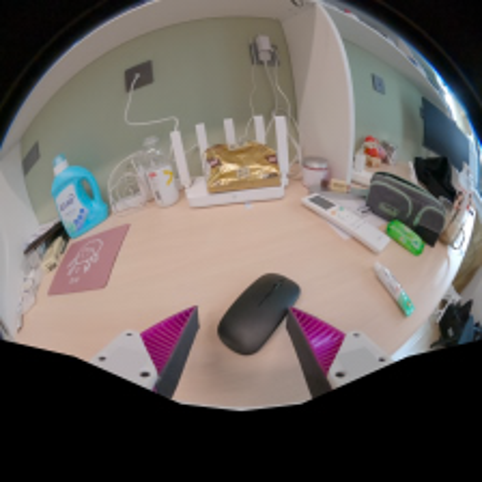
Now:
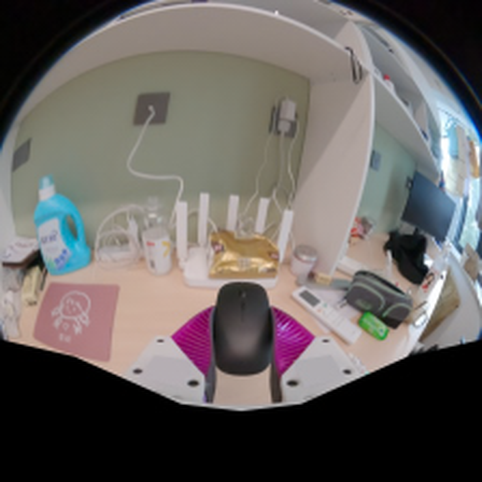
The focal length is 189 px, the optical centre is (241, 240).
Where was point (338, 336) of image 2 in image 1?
[360, 242]
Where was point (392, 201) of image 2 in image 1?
[410, 128]
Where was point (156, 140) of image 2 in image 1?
[148, 97]
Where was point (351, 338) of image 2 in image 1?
[377, 245]
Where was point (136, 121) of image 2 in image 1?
[127, 89]
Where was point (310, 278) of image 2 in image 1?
[324, 187]
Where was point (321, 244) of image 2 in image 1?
[331, 152]
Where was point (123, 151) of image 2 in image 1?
[122, 114]
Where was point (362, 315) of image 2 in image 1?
[389, 223]
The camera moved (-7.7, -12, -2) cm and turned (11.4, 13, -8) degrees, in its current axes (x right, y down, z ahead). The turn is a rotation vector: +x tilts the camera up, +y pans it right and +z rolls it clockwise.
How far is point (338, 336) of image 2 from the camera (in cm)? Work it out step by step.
Match in image 1: (360, 242)
Lens distortion: too large to triangulate
Estimated depth ≈ 32.6 cm
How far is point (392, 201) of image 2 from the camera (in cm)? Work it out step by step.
Match in image 1: (410, 128)
Lens distortion: too large to triangulate
Estimated depth ≈ 86.3 cm
